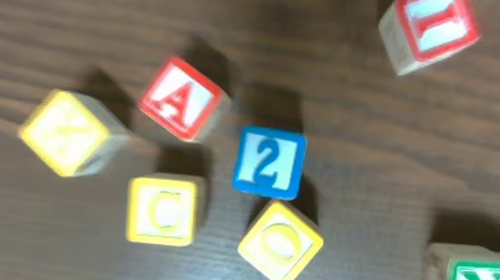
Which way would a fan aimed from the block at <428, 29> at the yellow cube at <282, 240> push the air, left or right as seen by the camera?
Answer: left
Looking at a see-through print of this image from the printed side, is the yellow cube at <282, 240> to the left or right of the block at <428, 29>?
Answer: left
